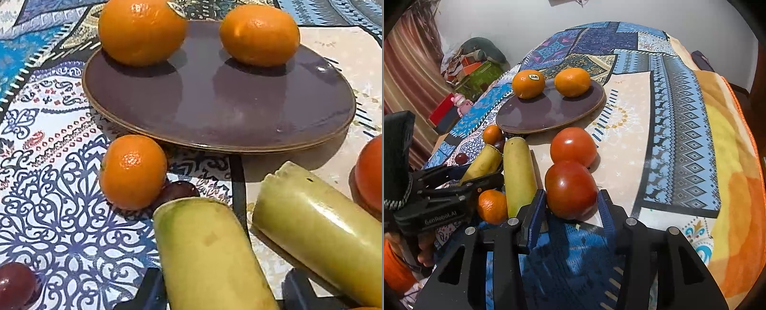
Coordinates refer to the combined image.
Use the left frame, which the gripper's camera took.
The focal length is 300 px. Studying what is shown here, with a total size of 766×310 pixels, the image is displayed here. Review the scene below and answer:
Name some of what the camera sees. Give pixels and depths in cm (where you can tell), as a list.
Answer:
- dark grape (181,192)
- brown plate (226,113): 19.2 cm

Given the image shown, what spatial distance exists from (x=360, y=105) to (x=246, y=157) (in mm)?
121

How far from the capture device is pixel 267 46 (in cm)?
21.4

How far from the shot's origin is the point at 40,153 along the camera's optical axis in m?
0.17

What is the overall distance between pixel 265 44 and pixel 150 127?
0.12 metres

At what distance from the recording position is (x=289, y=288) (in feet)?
0.31

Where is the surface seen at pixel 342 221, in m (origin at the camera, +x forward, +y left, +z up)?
(0.106, -0.060, -0.025)

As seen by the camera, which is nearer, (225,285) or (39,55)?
(225,285)

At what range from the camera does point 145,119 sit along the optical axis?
167 mm

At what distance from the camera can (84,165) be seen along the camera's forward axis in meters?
0.16

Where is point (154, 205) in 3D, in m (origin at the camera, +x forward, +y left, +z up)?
(0.136, 0.017, -0.023)

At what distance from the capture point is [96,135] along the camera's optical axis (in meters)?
0.17

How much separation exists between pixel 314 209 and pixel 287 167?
2.3cm

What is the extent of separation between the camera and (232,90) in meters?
0.21

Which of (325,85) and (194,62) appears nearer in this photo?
(325,85)

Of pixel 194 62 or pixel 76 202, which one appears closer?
pixel 76 202

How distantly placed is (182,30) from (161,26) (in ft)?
0.06

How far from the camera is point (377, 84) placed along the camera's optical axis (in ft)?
0.75
